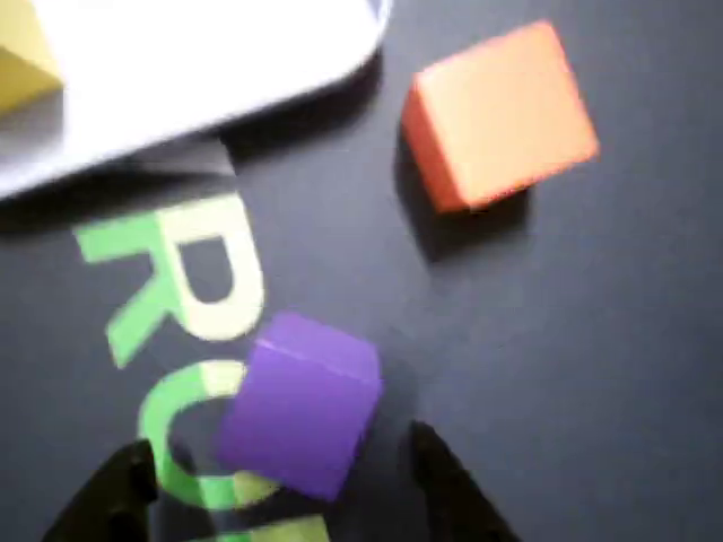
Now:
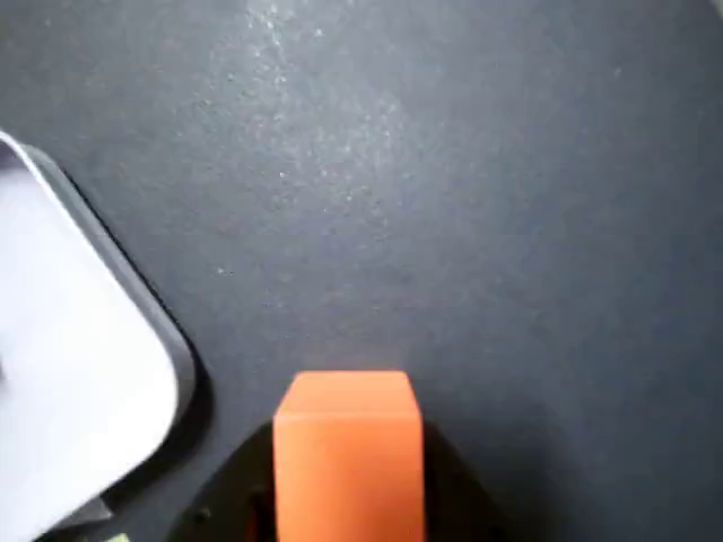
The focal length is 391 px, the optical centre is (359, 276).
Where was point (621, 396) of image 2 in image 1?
[709, 257]
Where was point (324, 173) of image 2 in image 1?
out of view
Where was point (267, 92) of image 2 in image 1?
out of view
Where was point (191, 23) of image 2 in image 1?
out of view
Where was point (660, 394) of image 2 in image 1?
out of view
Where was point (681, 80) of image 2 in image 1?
out of view
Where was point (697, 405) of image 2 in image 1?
out of view
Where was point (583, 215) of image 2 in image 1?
out of view
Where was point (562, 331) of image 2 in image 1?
[687, 177]
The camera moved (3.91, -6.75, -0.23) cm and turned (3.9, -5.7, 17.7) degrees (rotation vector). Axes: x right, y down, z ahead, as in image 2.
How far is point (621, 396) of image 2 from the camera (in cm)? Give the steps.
In image 1: (709, 257)
Lens distortion: small
With the camera's turn undone = (709, 257) rotated by (-3.9, 5.7, -17.7) degrees = (760, 161)
Parallax in y = 161 - 396 = -235 px
Pixels from centre = 161 - 276 = -115 px
Depth = (focal length * move down - pixels from centre * move ahead) / parallax = (391 * (-6.75) - (-115) * (-0.23)) / (-235) = (-2639.25 - 26.45) / (-235) = -2665.7 / (-235) = 11.3 cm
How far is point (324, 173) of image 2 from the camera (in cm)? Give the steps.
In image 1: out of view, so can't triangulate
Estimated depth: about 10.7 cm
